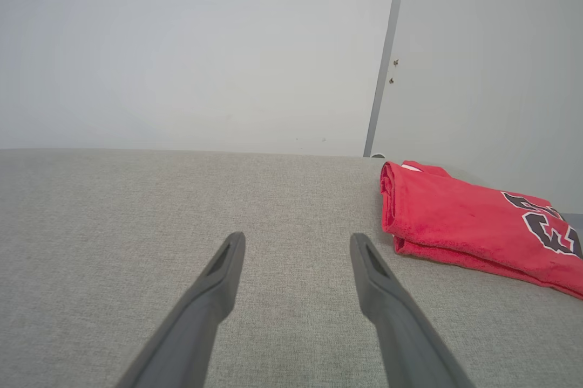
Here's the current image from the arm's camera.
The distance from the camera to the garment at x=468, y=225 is 25 cm.
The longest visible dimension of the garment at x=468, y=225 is 20 cm.
